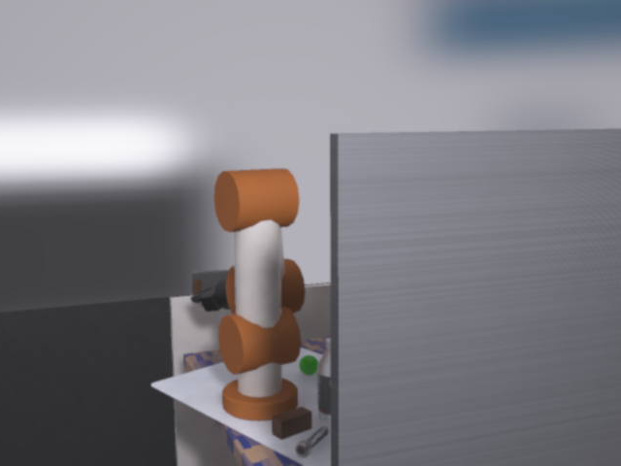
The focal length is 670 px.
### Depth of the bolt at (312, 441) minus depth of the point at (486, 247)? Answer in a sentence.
Along the optical axis, the bolt at (312, 441) is offset behind the point at (486, 247) by 41 cm.

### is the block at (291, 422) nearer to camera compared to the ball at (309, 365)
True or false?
true

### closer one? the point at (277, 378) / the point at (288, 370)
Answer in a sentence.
Of the point at (277, 378) and the point at (288, 370), the one in front from the camera's view is the point at (277, 378).

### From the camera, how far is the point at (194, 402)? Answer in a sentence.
The distance from the camera to the point at (194, 402) is 130 cm.

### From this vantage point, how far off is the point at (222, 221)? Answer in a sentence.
Seen from the camera, the point at (222, 221) lies at a depth of 122 cm.

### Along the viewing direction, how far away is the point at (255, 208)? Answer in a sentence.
Relative to the camera, the point at (255, 208) sits at a depth of 117 cm.

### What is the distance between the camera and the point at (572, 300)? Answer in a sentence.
Along the camera's viewing axis, the point at (572, 300) is 75 cm out.

